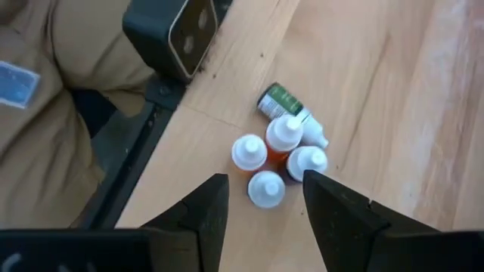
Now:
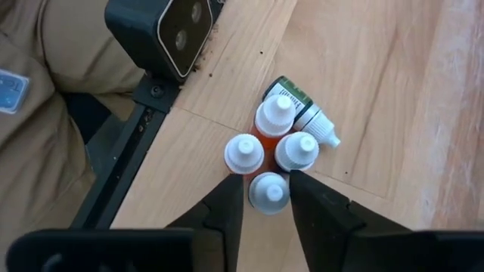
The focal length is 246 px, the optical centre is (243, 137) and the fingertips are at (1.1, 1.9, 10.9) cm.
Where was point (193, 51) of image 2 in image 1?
[198, 54]
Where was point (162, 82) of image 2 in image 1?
[170, 82]
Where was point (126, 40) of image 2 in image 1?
[140, 45]
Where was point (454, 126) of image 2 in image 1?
[438, 126]
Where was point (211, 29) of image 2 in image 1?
[215, 33]
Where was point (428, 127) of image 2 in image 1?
[414, 126]
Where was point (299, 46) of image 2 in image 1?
[297, 48]
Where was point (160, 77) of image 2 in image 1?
[169, 77]
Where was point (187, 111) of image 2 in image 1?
[193, 109]
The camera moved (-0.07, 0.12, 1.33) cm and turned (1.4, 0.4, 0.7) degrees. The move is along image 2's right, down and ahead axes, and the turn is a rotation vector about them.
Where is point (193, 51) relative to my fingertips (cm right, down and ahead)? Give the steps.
In image 1: (198, 54)
Lens distortion: small
With the camera's turn undone = (198, 54) rotated by (-1.4, -0.4, -0.7) degrees = (196, 61)
Parallax in y = 61 − 51 = 10 px
Pixels from centre = 61 − 137 = -76 px
Depth = (focal length × move down − pixels from centre × move ahead) / parallax = (246 × 0.12 − (-76) × 1.33) / 10 = (29.52 − (-101.08)) / 10 = 130.6 / 10 = 13.1 cm
Right of the camera = (x − centre x) × depth / focal length = (193 − 243) × 13.1 / 246 = -2.7 cm
Down from the camera = (y − centre y) × depth / focal length = (51 − 137) × 13.1 / 246 = -4.6 cm
Offset = (right, down, depth) − fingertips = (-2.7, -4.6, 13.1) − (1.1, 1.9, 10.9) = (-3.8, -6.5, 2.2) cm
Would closing now pinch that exact spot? no
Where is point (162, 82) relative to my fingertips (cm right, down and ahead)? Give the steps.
In image 1: (170, 82)
Lens distortion: small
With the camera's turn undone = (170, 82) rotated by (-1.4, -0.4, -0.7) degrees = (168, 89)
Parallax in y = 89 − 82 = 7 px, too small to triangulate
Estimated depth ≈ 14.6 cm
Right of the camera = (x − centre x) × depth / focal length = (162 − 243) × 14.6 / 246 = -4.8 cm
Down from the camera = (y − centre y) × depth / focal length = (82 − 137) × 14.6 / 246 = -3.3 cm
Offset = (right, down, depth) − fingertips = (-4.8, -3.3, 14.6) − (1.1, 1.9, 10.9) = (-5.9, -5.2, 3.7) cm
Would closing now pinch that exact spot? no
